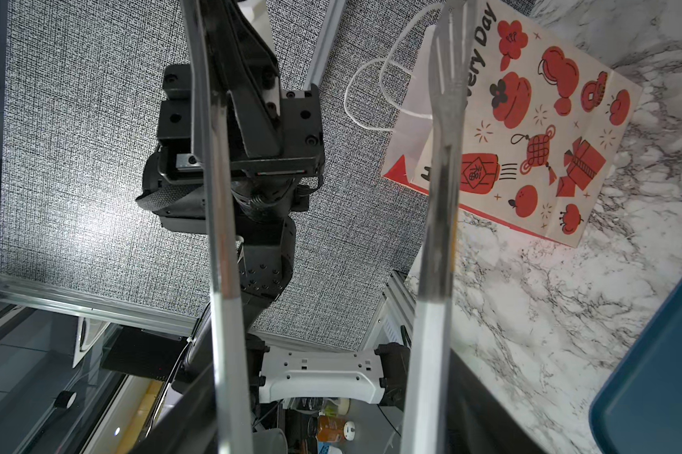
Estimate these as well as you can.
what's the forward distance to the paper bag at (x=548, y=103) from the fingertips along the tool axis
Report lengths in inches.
Approx. 11.1 inches.
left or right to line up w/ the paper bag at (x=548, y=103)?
Should be right.
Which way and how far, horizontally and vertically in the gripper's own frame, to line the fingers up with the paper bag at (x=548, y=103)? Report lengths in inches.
Move the gripper 9.9 inches right and 2.0 inches up.
